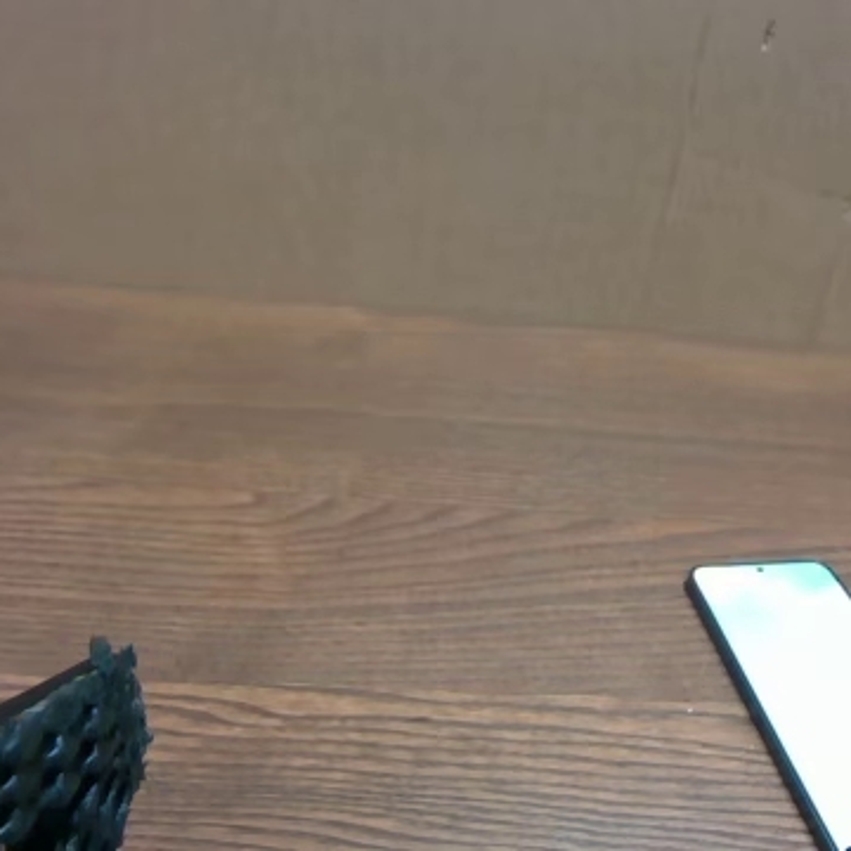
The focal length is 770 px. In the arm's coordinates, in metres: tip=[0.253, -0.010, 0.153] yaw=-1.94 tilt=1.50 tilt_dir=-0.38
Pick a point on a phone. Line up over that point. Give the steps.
Phone: pixel (800, 641)
Going straight down, the gripper lands: below the picture
Error right in the picture ~ 0.147 m
Error up in the picture ~ 0.176 m
Picture right, in the arm's axes = (cos(yaw), sin(yaw)) = (cos(-1.94), sin(-1.94)) = (-0.361, -0.933)
Picture up, in the arm's axes = (-sin(yaw), cos(yaw)) = (0.933, -0.361)
Move = error right * picture right + error up * picture up = 0.147 * (-0.361, -0.933) + 0.176 * (0.933, -0.361) = (0.111, -0.201) m
Target = tip + move = (0.253, -0.010) + (0.111, -0.201) = (0.364, -0.211) m
Distance to move = sqrt(0.111**2 + (-0.201)**2) = 0.230 m
Already lined up (within 0.02 m)? 0.230 >= 0.02, so no
